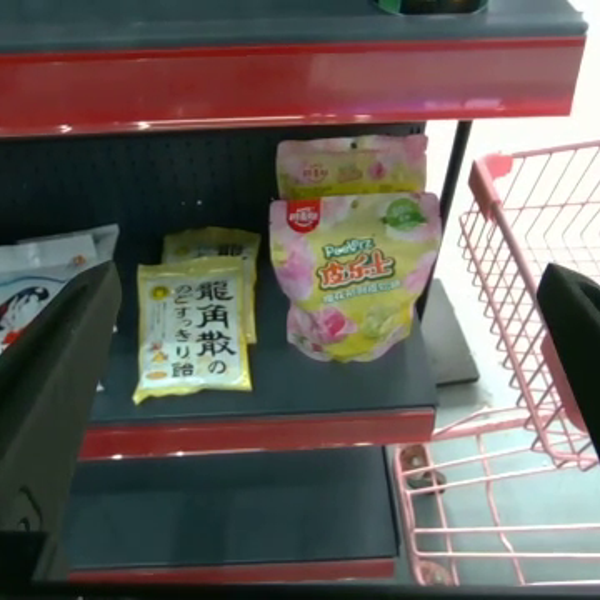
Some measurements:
camera range to the snack bags: 64.5 centimetres
object width the snack bags: 12.2 centimetres
